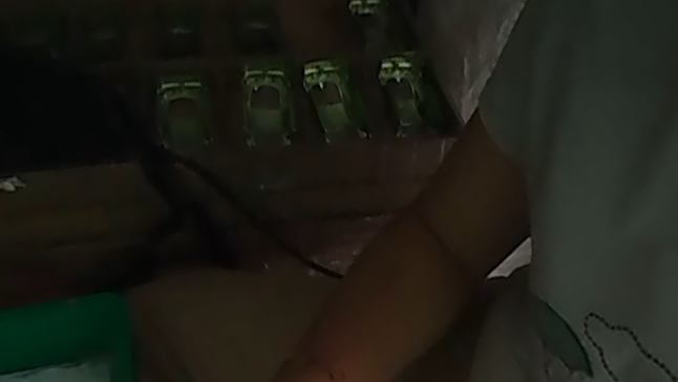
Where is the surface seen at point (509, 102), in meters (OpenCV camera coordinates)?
(0.091, -0.047, 0.346)

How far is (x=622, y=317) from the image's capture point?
0.27 metres

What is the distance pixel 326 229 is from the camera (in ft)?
2.24

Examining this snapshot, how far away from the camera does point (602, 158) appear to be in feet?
0.92

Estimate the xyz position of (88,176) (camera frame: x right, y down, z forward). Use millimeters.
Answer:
(-227, -13, 586)

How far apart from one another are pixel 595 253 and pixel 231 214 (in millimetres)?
425

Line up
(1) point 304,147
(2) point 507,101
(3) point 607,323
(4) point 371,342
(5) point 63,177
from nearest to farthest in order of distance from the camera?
(3) point 607,323 → (2) point 507,101 → (4) point 371,342 → (5) point 63,177 → (1) point 304,147

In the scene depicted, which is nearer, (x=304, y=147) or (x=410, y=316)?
(x=410, y=316)

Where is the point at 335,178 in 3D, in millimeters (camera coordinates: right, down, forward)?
(-4, -12, 652)

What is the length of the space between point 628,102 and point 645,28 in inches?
1.19

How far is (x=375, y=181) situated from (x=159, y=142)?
0.22 m

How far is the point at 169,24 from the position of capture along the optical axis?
0.75 m

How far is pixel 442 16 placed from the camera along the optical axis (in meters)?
0.90

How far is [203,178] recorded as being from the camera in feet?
2.02

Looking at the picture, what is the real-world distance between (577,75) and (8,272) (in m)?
0.57

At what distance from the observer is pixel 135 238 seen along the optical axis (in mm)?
641

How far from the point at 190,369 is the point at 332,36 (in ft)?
1.36

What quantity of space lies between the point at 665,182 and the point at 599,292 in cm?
5.4

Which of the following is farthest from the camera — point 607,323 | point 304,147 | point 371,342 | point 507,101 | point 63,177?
point 304,147

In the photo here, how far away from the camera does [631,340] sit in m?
0.27

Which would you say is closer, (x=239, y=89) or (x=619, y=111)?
(x=619, y=111)

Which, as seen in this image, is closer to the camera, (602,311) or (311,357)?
(602,311)

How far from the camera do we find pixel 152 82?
27.62 inches
